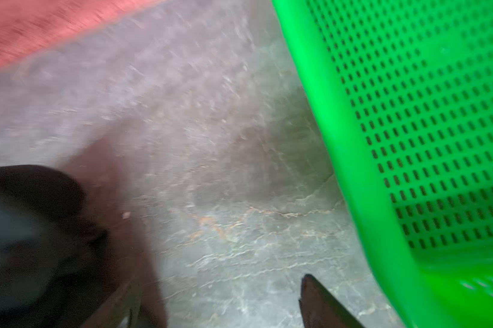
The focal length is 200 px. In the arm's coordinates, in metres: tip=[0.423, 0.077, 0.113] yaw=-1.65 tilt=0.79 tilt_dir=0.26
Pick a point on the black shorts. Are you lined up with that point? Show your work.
Black shorts: at (11, 247)
Spot straight below the gripper: (249, 261)
Error right in the picture ≈ -0.137 m
Error up in the picture ≈ 0.015 m
Picture right, in the arm's axes = (cos(yaw), sin(yaw)) = (cos(-1.65), sin(-1.65)) = (-0.079, -0.997)
Picture up, in the arm's axes = (-sin(yaw), cos(yaw)) = (0.997, -0.079)
Move = error right × picture right + error up × picture up = -0.137 × (-0.079, -0.997) + 0.015 × (0.997, -0.079) = (0.026, 0.135) m
Target = tip + move = (0.423, 0.077) + (0.026, 0.135) = (0.449, 0.212) m
Distance to move = √(0.026² + 0.135²) = 0.137 m
Lined up (within 0.02 m)? 0.137 ≥ 0.02, so no
